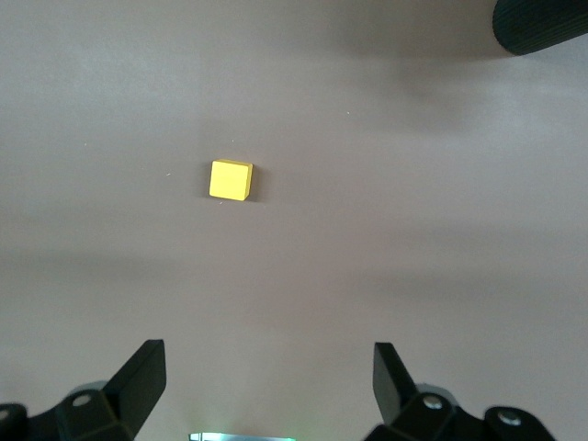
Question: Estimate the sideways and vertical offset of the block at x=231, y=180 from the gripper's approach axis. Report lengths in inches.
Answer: It's 3.0 inches to the left and 3.1 inches up.

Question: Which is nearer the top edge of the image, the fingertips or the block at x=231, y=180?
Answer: The block at x=231, y=180 is closer to the top edge than the fingertips.

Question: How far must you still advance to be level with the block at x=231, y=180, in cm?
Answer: Around 34.1 centimeters to go.

